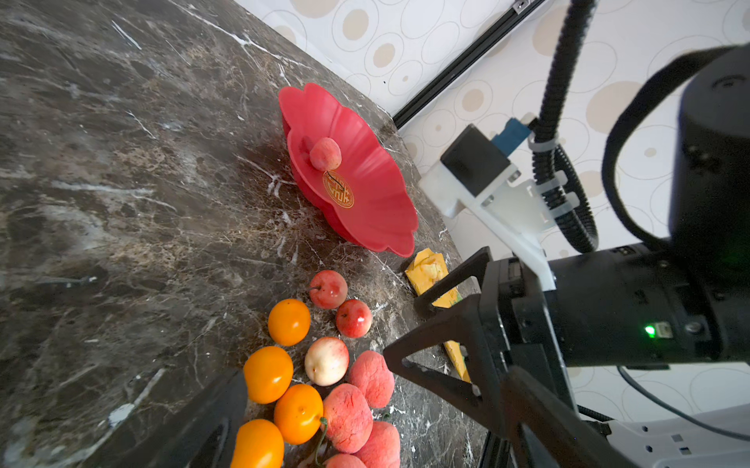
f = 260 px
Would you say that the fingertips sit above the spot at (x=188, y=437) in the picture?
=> Yes.
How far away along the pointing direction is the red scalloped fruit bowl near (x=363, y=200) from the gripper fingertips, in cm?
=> 33.7 centimetres more.
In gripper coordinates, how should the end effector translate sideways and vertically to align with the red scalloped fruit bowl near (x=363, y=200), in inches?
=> You'd move 0.5 inches left and 2.3 inches down.
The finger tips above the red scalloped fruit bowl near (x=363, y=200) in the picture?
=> No.
